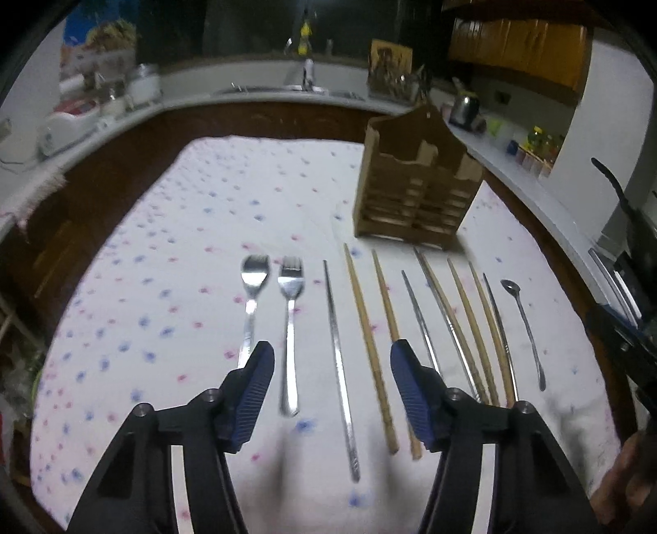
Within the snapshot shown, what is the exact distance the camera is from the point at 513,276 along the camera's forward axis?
0.337 m

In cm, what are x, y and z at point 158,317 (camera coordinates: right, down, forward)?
(-17.4, 3.6, 20.7)

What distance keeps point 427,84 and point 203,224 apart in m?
1.643

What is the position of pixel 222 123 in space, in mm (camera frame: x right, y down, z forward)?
(-565, -806, 1015)

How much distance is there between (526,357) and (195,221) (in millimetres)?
475

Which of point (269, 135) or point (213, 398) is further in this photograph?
point (269, 135)

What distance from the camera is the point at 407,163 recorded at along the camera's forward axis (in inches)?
10.06

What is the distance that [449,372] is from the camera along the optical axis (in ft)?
0.714

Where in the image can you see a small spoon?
[511, 286]

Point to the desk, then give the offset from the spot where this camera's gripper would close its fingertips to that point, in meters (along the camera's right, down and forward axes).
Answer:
(185,230), offset (-0.199, -0.103, 0.164)

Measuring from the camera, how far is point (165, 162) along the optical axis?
1052 mm

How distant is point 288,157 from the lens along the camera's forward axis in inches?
18.82

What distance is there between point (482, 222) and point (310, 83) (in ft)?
4.698

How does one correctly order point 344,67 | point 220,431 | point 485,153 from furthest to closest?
point 344,67 → point 485,153 → point 220,431

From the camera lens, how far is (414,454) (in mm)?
163

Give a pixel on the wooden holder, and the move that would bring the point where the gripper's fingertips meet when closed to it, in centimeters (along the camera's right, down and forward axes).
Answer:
(415,193), offset (10.0, -14.1, 15.3)

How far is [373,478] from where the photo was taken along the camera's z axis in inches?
5.84

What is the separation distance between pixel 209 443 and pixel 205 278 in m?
0.226

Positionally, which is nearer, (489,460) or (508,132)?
(489,460)

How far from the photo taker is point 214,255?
273 millimetres
